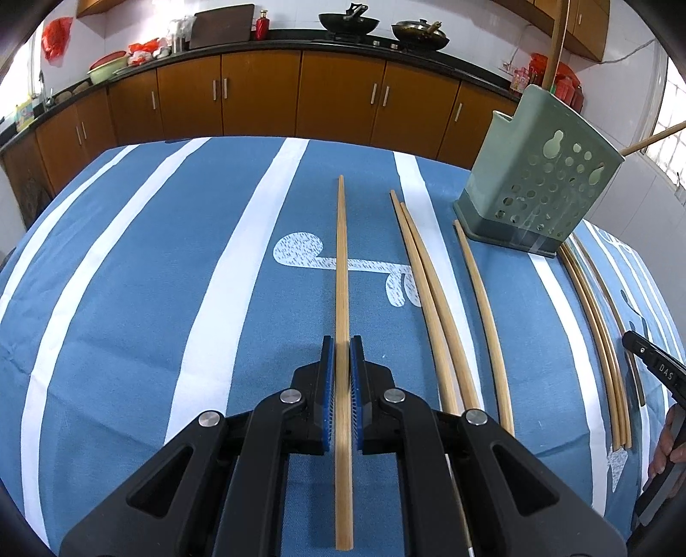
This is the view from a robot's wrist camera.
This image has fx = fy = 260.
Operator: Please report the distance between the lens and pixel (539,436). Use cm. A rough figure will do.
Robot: 10
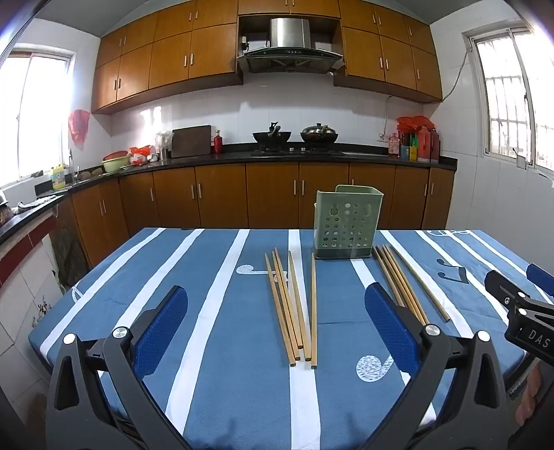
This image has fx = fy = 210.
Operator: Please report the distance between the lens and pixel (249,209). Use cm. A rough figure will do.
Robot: 158
